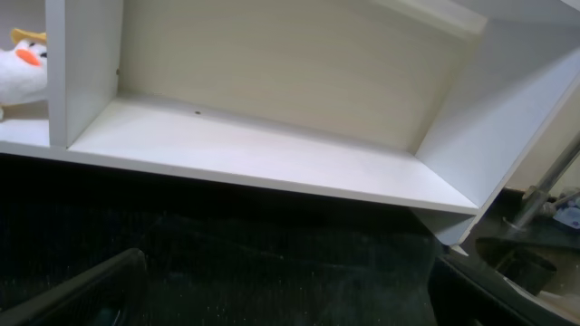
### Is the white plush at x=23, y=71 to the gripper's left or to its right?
left

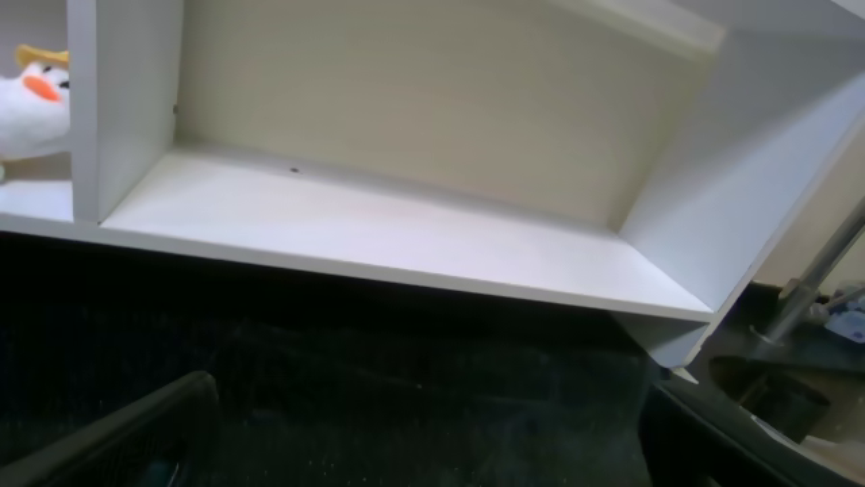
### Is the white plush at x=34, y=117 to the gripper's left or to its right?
left

